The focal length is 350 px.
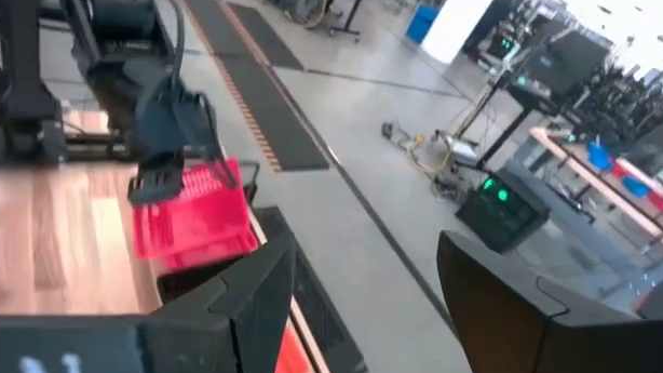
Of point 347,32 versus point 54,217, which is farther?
point 347,32

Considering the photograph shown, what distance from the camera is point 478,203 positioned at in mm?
2783

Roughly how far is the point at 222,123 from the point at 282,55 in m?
1.65

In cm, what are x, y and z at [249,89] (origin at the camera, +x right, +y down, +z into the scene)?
(-69.8, -83.3, 299.6)

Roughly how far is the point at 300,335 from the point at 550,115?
3176 millimetres

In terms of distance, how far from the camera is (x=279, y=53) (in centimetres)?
381.5

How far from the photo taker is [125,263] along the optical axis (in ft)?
2.04

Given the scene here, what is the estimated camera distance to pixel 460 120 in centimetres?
441.9

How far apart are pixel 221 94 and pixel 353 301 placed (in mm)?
1875

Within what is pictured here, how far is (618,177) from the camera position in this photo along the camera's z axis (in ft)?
8.03

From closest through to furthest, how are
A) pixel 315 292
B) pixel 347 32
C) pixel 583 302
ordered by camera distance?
pixel 583 302
pixel 315 292
pixel 347 32

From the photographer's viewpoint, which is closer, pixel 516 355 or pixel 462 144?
pixel 516 355

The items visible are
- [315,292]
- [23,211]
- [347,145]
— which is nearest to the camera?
[23,211]

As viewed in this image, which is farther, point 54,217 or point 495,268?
point 54,217

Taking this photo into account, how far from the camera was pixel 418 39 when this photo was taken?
240.99 inches

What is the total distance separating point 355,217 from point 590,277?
2075 mm

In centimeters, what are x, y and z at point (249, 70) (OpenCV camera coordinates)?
(-75.6, -107.2, 324.0)

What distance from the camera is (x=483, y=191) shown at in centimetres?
276.3

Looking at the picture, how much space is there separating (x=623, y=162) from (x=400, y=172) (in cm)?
160.5

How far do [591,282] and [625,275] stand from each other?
0.46 m

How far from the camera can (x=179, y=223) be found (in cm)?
61.0

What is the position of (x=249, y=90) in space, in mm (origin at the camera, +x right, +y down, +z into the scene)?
(-695, -820, 2981)

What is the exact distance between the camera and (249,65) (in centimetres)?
331.0
